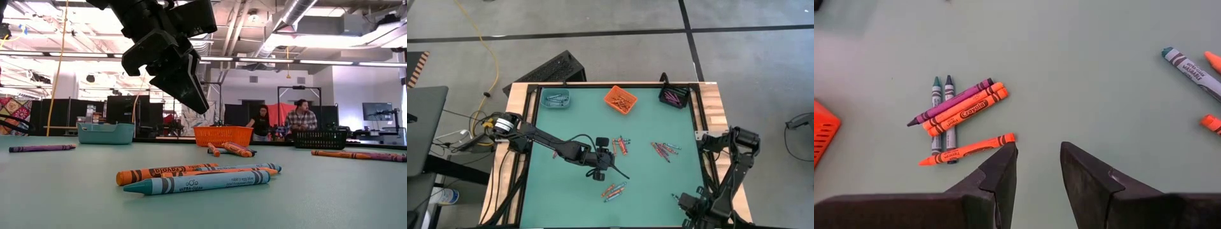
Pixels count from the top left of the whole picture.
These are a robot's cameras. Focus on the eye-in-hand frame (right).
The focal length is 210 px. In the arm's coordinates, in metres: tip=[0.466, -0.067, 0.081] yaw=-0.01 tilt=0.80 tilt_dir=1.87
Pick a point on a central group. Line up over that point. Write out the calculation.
Central group: pixel (957, 111)
Spot straight below the gripper: (1055, 169)
Gap right in the picture ≈ -0.086 m
Gap up in the picture ≈ 0.054 m
Picture right, in the arm's axes = (cos(yaw), sin(yaw)) = (cos(-0.01), sin(-0.01)) = (1.000, -0.010)
Picture up, in the arm's axes = (-sin(yaw), cos(yaw)) = (0.010, 1.000)
Move = gap right × picture right + gap up × picture up = -0.086 × (1.000, -0.010) + 0.054 × (0.010, 1.000) = (-0.085, 0.055) m
Target = tip + move = (0.466, -0.067) + (-0.085, 0.055) = (0.381, -0.012) m
Distance to move = √((-0.085)² + 0.055²) = 0.101 m
Lined up already (within 0.02 m)? 0.101 ≥ 0.02, so no
